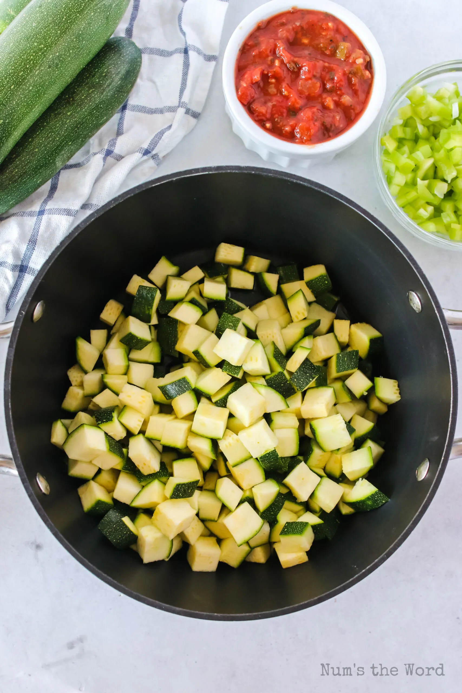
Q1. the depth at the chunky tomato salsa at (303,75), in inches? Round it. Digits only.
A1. 17

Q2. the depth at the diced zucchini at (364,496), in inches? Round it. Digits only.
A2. 16

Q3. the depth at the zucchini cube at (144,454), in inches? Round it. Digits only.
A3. 16

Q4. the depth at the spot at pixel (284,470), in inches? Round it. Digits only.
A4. 17

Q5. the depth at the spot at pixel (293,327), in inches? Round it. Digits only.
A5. 18

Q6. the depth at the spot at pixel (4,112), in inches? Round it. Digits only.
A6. 17

